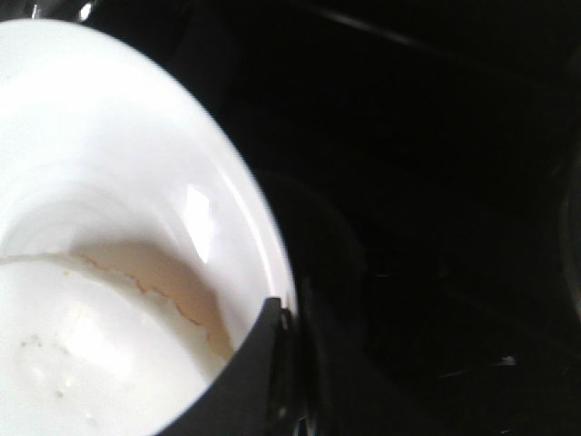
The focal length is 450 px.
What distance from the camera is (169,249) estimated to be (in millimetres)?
128

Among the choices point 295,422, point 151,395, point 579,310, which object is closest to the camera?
point 295,422

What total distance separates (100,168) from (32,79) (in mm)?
33

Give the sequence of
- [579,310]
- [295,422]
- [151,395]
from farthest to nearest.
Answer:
[579,310]
[151,395]
[295,422]

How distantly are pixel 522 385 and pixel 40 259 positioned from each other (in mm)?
186

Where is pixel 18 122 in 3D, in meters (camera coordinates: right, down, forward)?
(-0.082, -0.026, 0.137)

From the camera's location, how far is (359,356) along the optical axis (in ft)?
0.244

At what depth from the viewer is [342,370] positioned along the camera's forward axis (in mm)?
71

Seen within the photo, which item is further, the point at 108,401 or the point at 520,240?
the point at 520,240

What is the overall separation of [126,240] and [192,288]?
0.98 inches

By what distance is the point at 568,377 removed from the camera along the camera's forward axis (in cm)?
18.2

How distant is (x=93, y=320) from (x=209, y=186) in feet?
0.155

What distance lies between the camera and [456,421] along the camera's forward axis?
0.619ft

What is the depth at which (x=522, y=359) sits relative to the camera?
0.615 feet

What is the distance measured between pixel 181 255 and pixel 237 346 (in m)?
0.030

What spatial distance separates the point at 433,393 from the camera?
0.193 m

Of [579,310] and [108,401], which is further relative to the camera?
[579,310]

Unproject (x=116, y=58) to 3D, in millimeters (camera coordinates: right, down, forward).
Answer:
(-47, -41, 123)

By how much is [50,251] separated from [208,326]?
2.24 inches

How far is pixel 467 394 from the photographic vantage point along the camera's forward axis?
0.625 ft

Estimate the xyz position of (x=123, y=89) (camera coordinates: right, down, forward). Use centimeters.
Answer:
(-4.6, -3.3, 12.7)

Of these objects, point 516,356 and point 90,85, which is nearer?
point 90,85

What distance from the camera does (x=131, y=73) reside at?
0.406 feet
